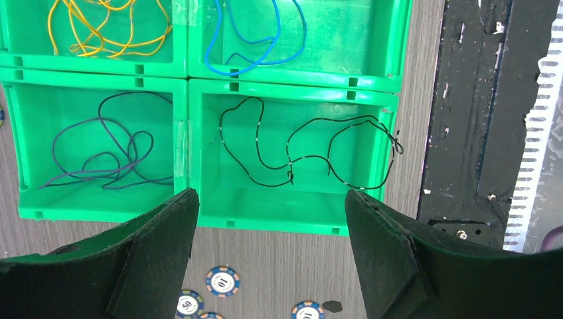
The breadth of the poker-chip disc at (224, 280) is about 3.9 centimeters.
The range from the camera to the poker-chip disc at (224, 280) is 33.9 centimeters.
